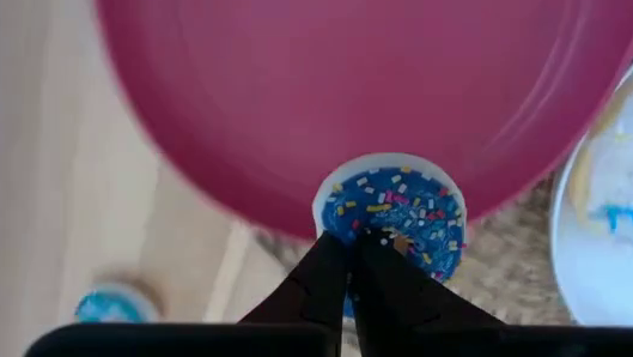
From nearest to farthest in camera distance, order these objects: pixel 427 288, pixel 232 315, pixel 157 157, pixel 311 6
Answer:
pixel 427 288 → pixel 311 6 → pixel 157 157 → pixel 232 315

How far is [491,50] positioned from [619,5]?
4.3 centimetres

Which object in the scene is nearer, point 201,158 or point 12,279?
point 201,158

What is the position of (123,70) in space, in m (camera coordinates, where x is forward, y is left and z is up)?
(0.156, 0.079, 0.044)

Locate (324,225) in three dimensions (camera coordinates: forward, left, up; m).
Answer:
(0.100, -0.002, -0.012)

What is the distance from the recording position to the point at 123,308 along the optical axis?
22.1 centimetres

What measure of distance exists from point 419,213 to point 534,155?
0.086 m

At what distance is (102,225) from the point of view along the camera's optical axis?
8.59 inches

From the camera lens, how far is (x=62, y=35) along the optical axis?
18.5 centimetres

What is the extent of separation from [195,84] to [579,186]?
0.569ft

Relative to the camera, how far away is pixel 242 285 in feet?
0.729

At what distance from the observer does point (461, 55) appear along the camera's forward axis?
164 mm

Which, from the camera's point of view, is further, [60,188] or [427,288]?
[60,188]

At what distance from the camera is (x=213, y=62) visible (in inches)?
6.69

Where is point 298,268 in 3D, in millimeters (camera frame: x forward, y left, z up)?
(78, 4, -18)

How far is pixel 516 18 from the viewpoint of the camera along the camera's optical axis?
0.156 metres

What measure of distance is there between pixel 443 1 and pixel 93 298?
240 mm

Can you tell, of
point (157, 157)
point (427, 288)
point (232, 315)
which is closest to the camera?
point (427, 288)

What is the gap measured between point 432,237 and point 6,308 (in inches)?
11.08

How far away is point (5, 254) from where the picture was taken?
23.2cm

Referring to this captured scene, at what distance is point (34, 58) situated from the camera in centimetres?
19.0

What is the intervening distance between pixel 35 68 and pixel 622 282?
11.84 inches

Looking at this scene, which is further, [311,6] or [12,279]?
[12,279]
